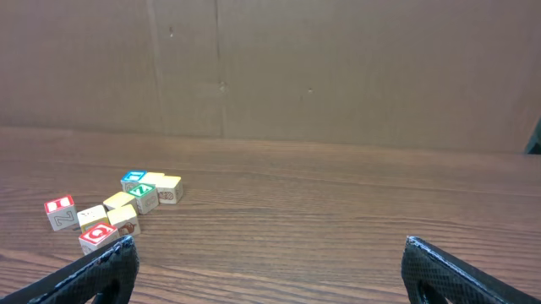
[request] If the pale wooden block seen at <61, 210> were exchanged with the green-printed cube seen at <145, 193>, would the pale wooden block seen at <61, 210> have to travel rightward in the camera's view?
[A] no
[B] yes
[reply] B
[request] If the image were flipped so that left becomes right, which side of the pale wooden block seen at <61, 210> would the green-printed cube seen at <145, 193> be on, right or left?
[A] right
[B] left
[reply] B
